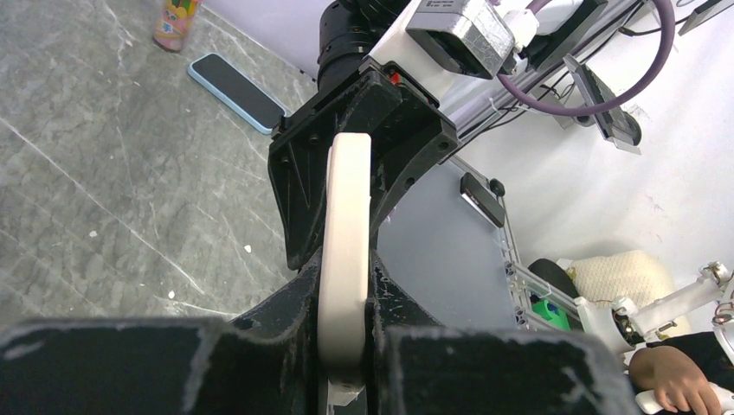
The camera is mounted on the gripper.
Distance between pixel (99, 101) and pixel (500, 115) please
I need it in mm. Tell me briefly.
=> About 721 millimetres apart.
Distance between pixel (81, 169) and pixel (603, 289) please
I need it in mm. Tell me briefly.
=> About 1654 millimetres apart.
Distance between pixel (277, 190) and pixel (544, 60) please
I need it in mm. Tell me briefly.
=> About 400 millimetres apart.
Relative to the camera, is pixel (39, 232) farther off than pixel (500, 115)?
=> No.
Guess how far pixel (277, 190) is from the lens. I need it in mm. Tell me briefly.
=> Looks like 243 millimetres.
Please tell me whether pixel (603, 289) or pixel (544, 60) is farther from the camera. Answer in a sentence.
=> Pixel (603, 289) is farther.
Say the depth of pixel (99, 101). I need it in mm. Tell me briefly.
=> Around 440 millimetres.
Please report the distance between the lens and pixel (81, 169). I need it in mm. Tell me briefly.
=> Around 388 millimetres.
